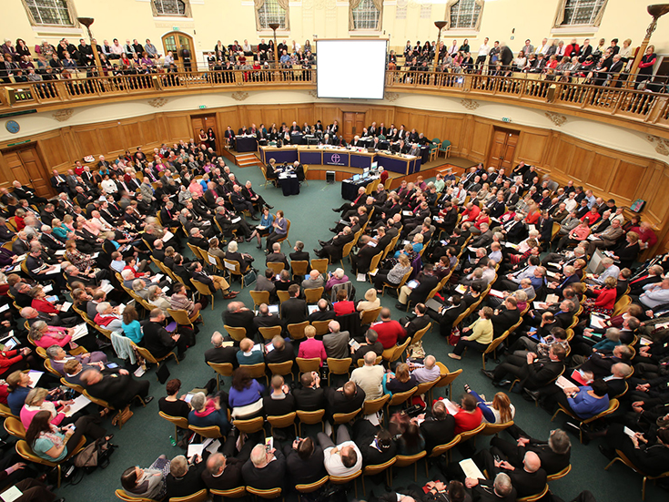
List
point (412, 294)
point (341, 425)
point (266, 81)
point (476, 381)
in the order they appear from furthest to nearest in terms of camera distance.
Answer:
point (266, 81) → point (412, 294) → point (476, 381) → point (341, 425)

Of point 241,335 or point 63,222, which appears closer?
point 241,335

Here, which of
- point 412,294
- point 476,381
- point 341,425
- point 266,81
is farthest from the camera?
point 266,81

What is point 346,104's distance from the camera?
1887 cm

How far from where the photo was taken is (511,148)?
574 inches

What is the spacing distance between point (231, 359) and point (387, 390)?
100 inches

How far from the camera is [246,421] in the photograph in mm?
4311

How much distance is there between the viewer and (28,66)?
1184cm

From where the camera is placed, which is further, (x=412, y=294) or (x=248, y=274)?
(x=248, y=274)

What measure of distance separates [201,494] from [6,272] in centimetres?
752

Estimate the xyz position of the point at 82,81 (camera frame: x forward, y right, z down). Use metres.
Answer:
(12.72, -9.94, -6.67)

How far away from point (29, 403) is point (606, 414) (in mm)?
7917

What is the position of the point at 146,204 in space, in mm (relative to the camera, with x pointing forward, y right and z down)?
(10942, -6378, -1571)

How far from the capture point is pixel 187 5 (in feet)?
58.5

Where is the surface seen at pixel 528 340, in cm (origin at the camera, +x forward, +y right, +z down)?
(595, 352, 162)

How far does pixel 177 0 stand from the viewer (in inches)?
695

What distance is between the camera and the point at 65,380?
467cm

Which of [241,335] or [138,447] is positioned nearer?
[138,447]

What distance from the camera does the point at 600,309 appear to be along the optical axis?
6.74 m

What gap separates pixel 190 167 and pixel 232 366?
11836 millimetres

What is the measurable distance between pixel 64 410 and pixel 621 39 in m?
20.0

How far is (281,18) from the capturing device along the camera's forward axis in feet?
65.5

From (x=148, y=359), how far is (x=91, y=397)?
105cm
